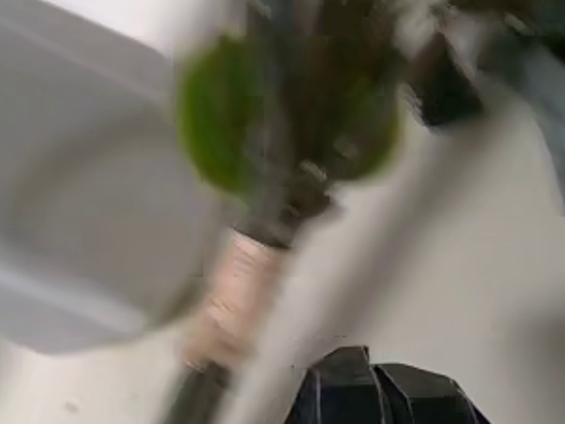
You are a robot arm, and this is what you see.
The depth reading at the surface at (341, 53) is 11.4 centimeters.
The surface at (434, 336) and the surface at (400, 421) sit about 6.0 centimeters from each other.
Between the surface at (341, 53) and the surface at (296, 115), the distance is 1.1 centimeters.
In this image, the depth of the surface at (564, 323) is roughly 11.9 centimeters.
